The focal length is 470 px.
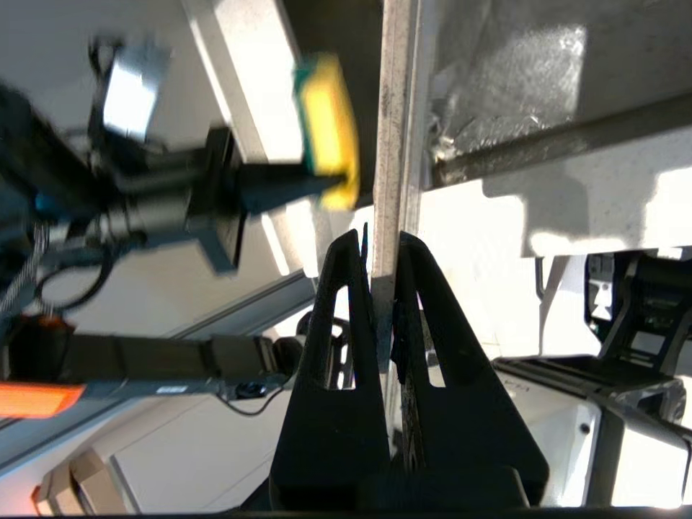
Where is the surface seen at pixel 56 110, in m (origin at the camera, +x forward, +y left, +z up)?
(0.657, 0.421, 0.216)

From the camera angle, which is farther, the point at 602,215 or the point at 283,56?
the point at 283,56

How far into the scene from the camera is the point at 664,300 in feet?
3.689

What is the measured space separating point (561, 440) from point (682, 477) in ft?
0.351

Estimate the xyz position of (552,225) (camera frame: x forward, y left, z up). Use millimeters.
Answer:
(509, -224, 36)

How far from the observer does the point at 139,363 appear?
0.535 meters

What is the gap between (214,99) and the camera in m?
0.811

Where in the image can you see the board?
(393, 145)

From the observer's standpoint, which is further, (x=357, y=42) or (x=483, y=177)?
(x=357, y=42)

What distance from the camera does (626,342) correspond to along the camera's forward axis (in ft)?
3.673

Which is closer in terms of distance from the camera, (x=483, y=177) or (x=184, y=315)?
(x=483, y=177)

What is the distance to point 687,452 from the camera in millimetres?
439

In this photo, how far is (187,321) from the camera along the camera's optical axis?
2.526 feet

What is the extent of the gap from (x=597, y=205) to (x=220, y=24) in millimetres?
643

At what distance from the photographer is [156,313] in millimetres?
735

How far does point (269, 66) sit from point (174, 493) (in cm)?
221.2

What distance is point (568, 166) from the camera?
478 millimetres

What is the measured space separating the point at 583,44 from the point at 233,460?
2439mm
